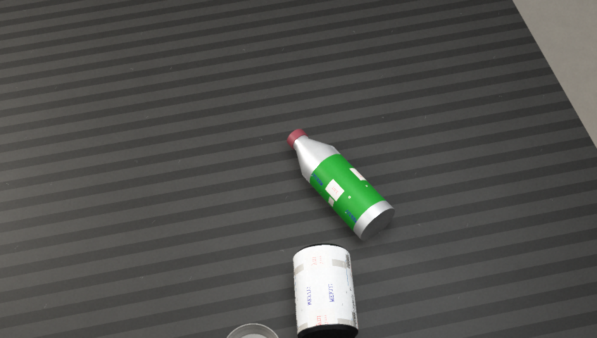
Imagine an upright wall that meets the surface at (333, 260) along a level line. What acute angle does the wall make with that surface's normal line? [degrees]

22

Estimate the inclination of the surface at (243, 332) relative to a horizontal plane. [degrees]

61

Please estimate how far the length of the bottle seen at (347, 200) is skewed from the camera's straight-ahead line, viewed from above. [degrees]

33

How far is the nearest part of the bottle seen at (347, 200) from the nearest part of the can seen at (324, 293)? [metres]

0.033

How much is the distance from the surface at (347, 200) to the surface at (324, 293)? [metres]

0.144

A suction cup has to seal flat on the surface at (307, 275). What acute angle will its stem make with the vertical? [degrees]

33

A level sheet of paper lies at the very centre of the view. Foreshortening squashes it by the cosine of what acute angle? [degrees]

33

